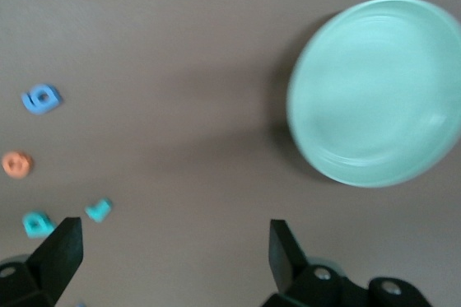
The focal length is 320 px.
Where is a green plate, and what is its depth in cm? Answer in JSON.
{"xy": [374, 95], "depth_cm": 34.5}
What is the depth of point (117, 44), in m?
0.322
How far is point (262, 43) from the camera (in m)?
0.330
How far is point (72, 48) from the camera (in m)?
0.319
